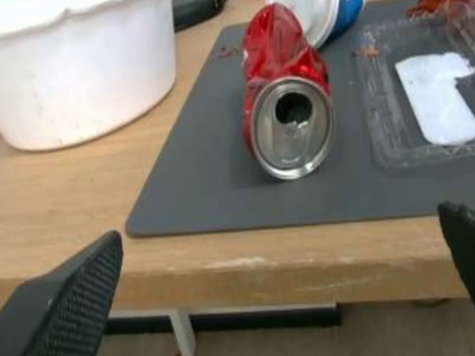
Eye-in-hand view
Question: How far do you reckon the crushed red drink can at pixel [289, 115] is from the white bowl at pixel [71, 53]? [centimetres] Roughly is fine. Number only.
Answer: 20

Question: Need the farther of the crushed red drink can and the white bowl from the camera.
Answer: white bowl

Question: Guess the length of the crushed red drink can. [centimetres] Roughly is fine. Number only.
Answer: 13

